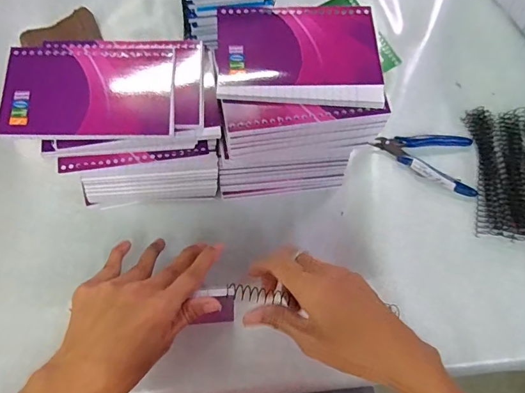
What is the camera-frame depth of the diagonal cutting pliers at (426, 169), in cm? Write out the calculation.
Opposite edges: (368, 143), (477, 195)
True size parallel to the image plane ≈ 13.1 cm
Size in the image = sqrt((477 - 368)^2 + (195 - 143)^2) = 121 px
Focal length ≈ 410 px
Depth = focal length * true size / size in the image = 410 * 13.1 / 121 = 44.4 cm
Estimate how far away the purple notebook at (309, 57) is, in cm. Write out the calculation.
Opposite edges: (214, 57), (379, 57)
True size parallel to the image plane ≈ 13.4 cm
Size in the image = 379 - 214 = 165 px
Depth = focal length * true size / size in the image = 410 * 13.4 / 165 = 33.3 cm
